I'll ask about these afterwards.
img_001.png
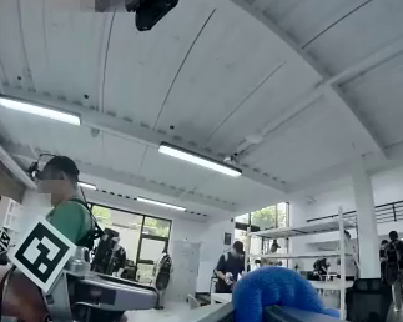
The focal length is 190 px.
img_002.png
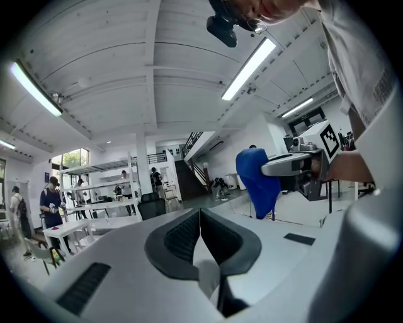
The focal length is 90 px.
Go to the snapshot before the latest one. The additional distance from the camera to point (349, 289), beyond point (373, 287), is 0.22 m.
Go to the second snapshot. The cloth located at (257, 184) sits 0.16 m from the camera.
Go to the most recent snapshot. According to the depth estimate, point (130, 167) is 1.53 m from the camera.
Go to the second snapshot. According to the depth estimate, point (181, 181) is 5.29 m from the camera.
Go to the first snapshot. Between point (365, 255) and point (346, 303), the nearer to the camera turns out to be point (346, 303).
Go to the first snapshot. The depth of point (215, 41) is 1.58 m.
